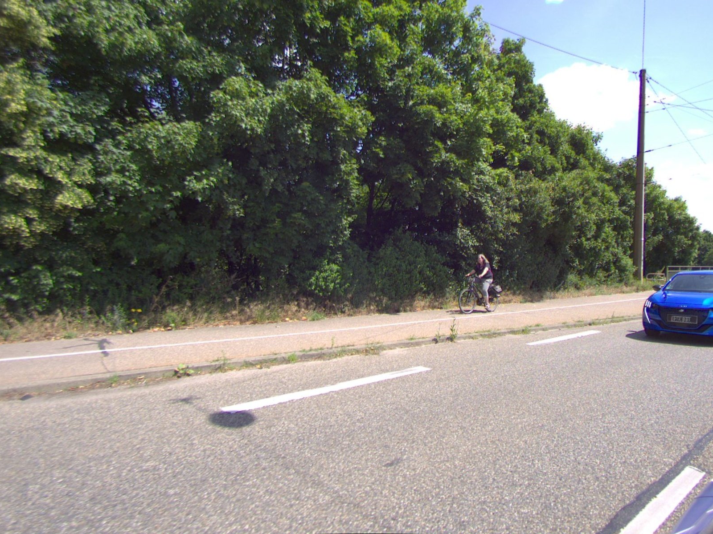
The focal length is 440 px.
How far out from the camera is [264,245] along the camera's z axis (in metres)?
10.5

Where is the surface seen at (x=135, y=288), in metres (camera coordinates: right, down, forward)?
(-4.83, 0.44, 9.86)

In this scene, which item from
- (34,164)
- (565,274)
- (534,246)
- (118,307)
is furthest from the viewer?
(565,274)

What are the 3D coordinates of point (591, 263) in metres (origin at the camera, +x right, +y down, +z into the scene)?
(11.17, -0.16, 20.73)

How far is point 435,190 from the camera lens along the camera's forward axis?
14960 millimetres

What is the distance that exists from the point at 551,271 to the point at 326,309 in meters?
11.0

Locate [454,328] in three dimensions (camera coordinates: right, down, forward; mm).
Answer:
(1963, 1182, 8834)

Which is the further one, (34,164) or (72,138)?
(72,138)

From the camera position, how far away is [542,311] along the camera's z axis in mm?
13101

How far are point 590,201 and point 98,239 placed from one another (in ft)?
53.1

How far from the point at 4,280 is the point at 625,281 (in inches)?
970

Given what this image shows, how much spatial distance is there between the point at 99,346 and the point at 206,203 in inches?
161

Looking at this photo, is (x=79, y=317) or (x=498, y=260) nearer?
(x=79, y=317)

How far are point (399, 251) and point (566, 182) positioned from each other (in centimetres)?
792

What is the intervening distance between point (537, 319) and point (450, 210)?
5075 mm

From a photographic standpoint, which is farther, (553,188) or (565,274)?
(565,274)

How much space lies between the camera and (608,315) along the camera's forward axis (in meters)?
12.5

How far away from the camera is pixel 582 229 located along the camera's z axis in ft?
61.7

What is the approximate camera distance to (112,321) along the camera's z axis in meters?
9.01

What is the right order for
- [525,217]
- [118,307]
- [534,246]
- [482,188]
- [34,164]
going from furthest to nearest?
[534,246]
[525,217]
[482,188]
[118,307]
[34,164]

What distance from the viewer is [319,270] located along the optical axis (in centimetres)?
1140

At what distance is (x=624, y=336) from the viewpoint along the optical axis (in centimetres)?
932

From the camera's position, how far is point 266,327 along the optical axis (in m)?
9.49
